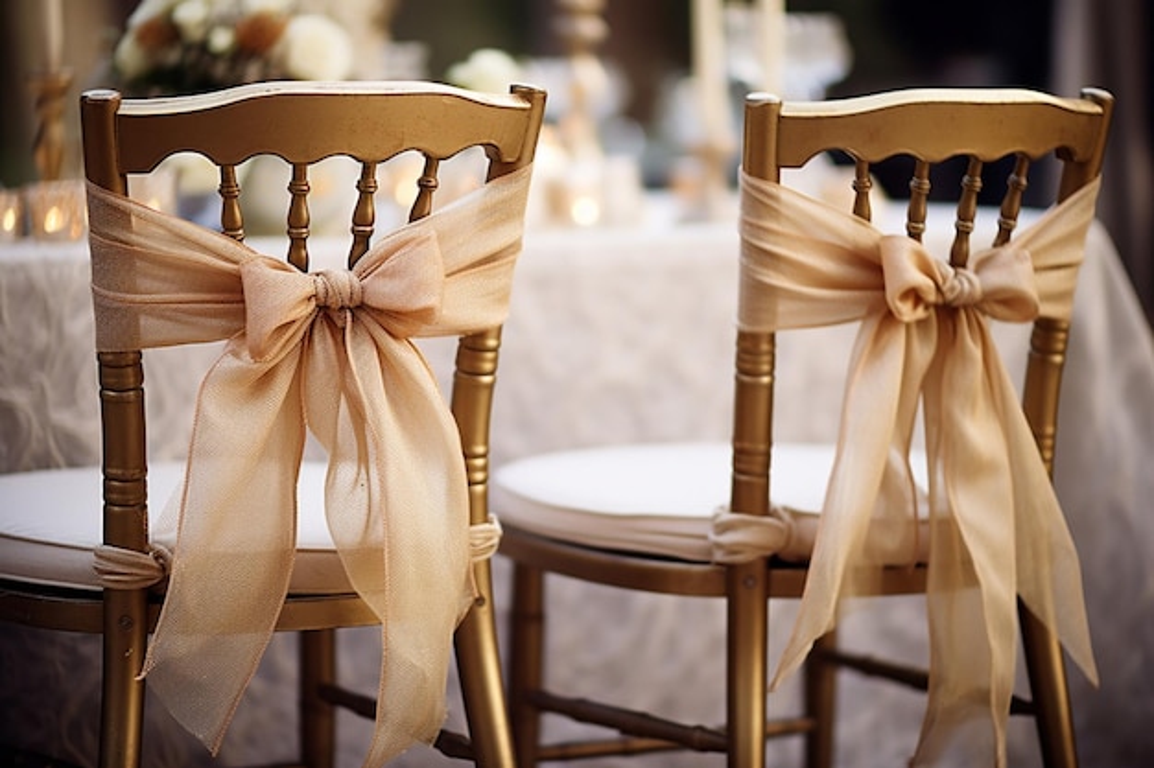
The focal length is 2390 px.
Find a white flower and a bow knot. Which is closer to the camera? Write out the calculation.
White flower: at (316, 48), depth ≈ 262.1 cm
Bow knot: at (957, 284), depth ≈ 221.0 cm
Compare the depths: 221.0 < 262.1
Closer to the camera: bow knot
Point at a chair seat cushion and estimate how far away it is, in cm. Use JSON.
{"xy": [653, 494], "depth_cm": 237.0}
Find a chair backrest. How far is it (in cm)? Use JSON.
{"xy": [299, 146], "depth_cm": 200.9}
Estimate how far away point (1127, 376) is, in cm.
277.7
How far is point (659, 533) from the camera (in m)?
2.31
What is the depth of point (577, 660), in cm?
280.3
